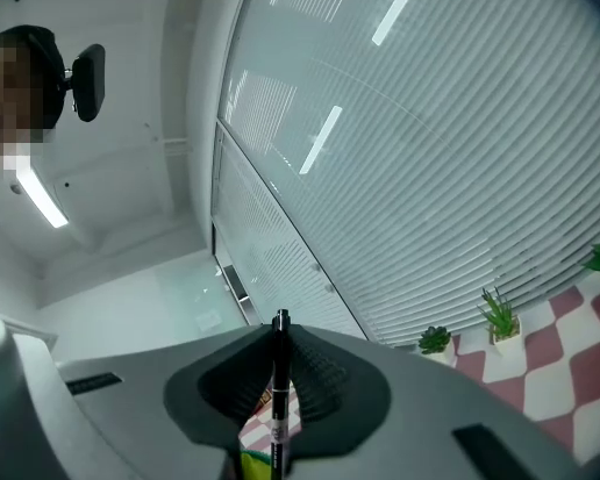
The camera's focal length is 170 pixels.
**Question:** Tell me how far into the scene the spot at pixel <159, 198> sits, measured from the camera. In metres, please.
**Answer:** ~2.23 meters.

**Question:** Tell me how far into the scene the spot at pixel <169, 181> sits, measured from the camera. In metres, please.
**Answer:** ~2.10 meters.

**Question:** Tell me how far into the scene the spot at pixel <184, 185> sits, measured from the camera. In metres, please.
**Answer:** ~2.48 meters.

